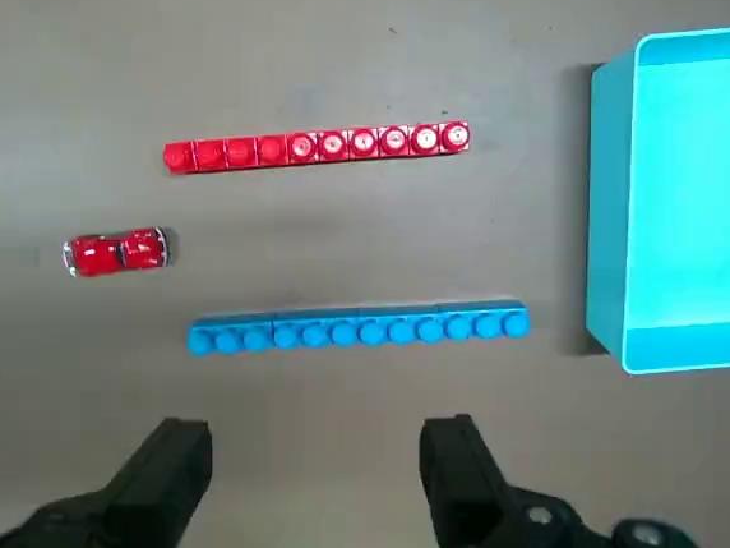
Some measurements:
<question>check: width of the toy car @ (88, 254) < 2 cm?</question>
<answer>no</answer>
